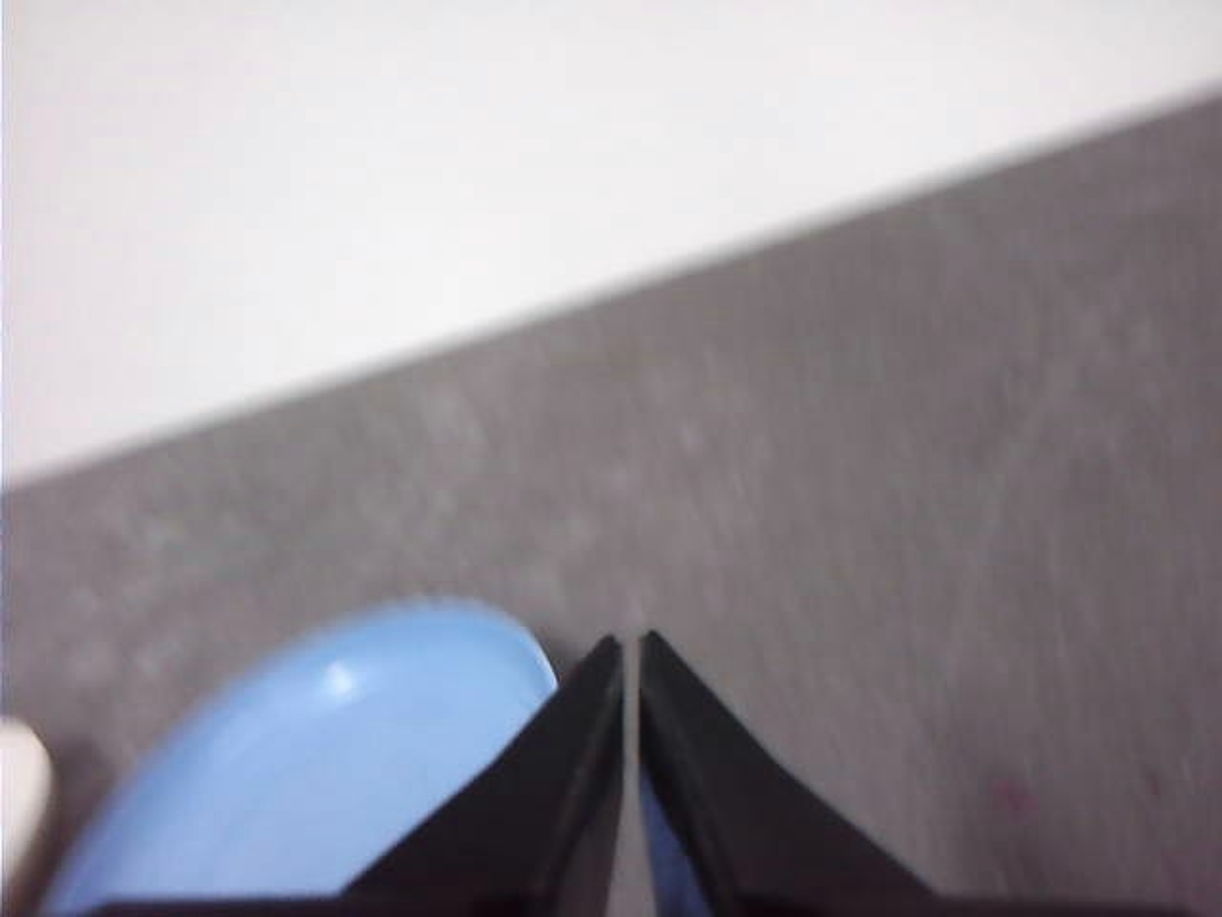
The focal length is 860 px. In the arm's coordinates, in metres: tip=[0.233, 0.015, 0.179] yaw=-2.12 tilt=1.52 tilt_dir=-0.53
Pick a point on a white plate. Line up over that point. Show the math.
White plate: at (20, 791)
Where the gripper would land: below the picture
Error right in the picture ≈ -0.345 m
Error up in the picture ≈ 0.200 m
Picture right, in the arm's axes = (cos(yaw), sin(yaw)) = (cos(-2.12), sin(-2.12)) = (-0.522, -0.853)
Picture up, in the arm's axes = (-sin(yaw), cos(yaw)) = (0.853, -0.522)
Move = error right × picture right + error up × picture up = -0.345 × (-0.522, -0.853) + 0.200 × (0.853, -0.522) = (0.351, 0.190) m
New position = tip + move = (0.233, 0.015) + (0.351, 0.190) = (0.584, 0.205) m
Distance to move = √(0.351² + 0.190²) = 0.399 m
Lined up to begin with (within 0.02 m)? 0.399 ≥ 0.02, so no
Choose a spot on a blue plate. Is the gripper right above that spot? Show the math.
Blue plate: at (327, 765)
Where the gripper would land: below the picture
Error right in the picture ≈ -0.184 m
Error up in the picture ≈ 0.174 m
Picture right, in the arm's axes = (cos(yaw), sin(yaw)) = (cos(-2.12), sin(-2.12)) = (-0.522, -0.853)
Picture up, in the arm's axes = (-sin(yaw), cos(yaw)) = (0.853, -0.522)
Move = error right × picture right + error up × picture up = -0.184 × (-0.522, -0.853) + 0.174 × (0.853, -0.522) = (0.244, 0.066) m
New position = tip + move = (0.233, 0.015) + (0.244, 0.066) = (0.477, 0.081) m
Distance to move = √(0.244² + 0.066²) = 0.253 m
Lined up (within 0.02 m)? 0.253 ≥ 0.02, so no
